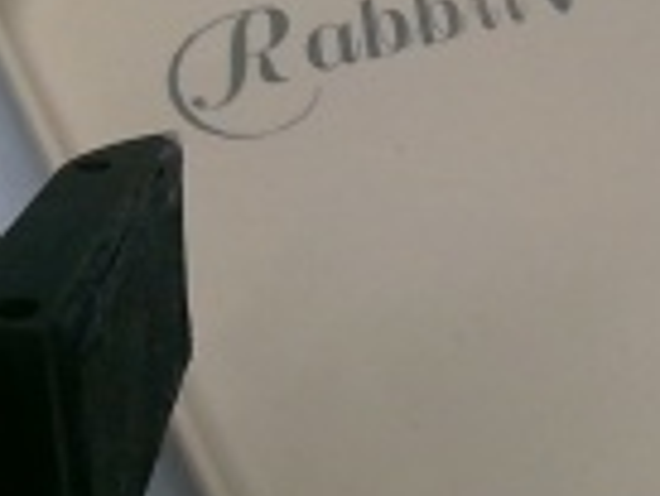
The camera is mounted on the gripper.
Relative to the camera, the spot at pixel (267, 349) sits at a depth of 169 mm.
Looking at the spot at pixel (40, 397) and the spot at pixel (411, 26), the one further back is the spot at pixel (411, 26).
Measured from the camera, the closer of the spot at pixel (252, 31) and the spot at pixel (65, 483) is the spot at pixel (65, 483).
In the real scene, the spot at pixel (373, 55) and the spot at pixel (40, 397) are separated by 149 mm, point to point.
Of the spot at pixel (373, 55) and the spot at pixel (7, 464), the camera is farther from the spot at pixel (373, 55).
